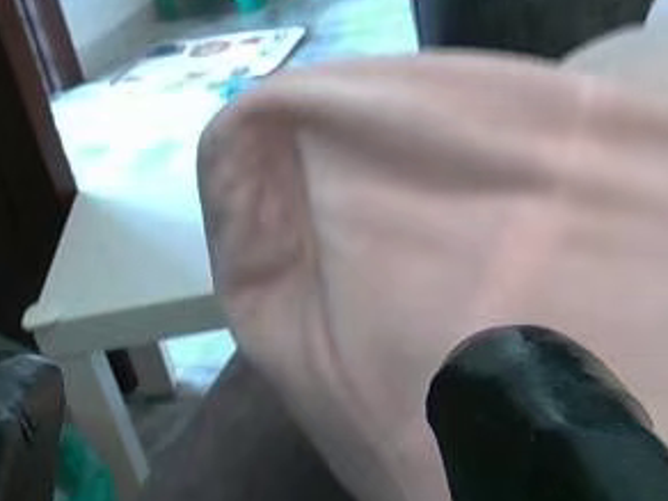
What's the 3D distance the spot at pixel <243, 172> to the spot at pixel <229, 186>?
0.7 centimeters.
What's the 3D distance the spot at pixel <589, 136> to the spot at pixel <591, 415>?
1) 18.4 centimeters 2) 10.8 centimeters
1) 18.4 centimeters
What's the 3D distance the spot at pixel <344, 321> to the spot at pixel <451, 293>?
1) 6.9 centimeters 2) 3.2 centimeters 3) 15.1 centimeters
2) 3.2 centimeters
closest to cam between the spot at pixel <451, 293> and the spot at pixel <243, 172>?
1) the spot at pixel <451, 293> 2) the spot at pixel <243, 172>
1) the spot at pixel <451, 293>
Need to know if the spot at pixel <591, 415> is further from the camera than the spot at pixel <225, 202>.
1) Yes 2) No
2) No
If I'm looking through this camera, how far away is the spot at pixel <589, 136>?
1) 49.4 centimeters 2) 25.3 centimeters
2) 25.3 centimeters
